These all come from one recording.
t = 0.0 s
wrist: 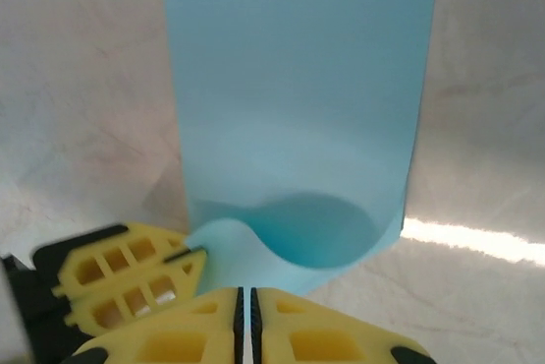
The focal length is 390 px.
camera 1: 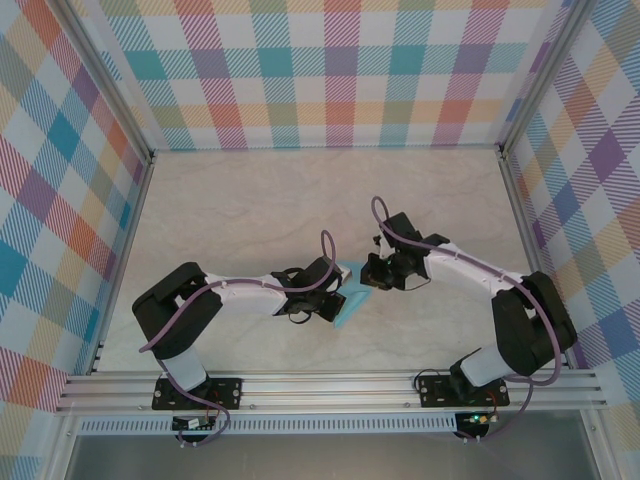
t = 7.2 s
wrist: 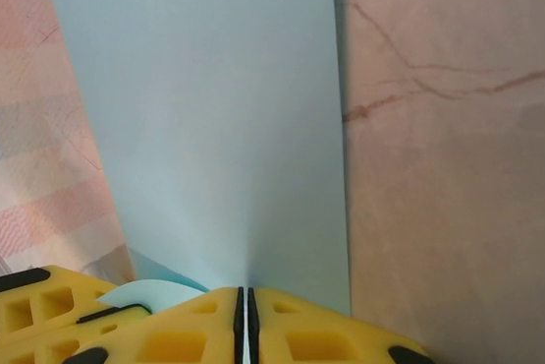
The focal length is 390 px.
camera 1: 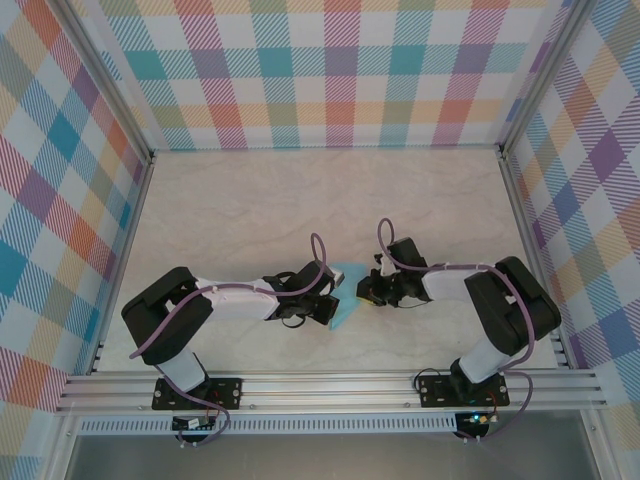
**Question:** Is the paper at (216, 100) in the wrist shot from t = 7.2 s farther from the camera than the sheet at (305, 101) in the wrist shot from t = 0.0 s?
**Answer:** No

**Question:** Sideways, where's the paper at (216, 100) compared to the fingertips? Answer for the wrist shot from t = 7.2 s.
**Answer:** Left by 0.007 m

